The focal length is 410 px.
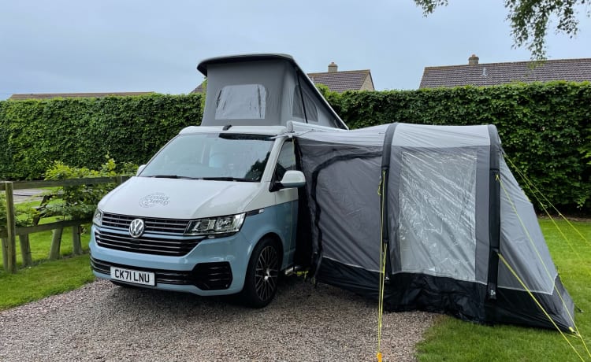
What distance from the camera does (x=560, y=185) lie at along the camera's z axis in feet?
31.1

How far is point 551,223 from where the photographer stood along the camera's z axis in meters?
9.16

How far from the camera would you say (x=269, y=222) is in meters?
4.41

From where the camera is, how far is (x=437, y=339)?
370cm

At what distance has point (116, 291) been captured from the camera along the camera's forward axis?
4.90 metres

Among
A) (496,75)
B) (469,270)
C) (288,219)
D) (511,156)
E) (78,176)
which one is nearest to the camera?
(469,270)

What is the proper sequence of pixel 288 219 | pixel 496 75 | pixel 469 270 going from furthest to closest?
pixel 496 75
pixel 288 219
pixel 469 270

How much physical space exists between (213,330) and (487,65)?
22.6 m

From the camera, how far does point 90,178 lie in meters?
6.38

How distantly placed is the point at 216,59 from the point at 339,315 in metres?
3.78

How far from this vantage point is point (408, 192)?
4363 millimetres

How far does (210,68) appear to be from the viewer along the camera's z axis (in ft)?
19.5

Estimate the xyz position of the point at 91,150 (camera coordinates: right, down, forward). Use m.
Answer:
(-7.10, -1.05, 14.23)

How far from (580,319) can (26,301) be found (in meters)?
5.84

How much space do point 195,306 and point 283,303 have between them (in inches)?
37.9

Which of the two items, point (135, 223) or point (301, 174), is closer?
point (135, 223)

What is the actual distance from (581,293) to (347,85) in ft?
69.3

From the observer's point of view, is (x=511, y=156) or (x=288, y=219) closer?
(x=288, y=219)

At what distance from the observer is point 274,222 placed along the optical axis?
4.52m

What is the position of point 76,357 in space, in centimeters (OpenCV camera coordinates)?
(-178, 144, 333)

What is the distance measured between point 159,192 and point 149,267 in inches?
30.6

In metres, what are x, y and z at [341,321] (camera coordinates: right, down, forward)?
(0.47, 1.43, 4.16)
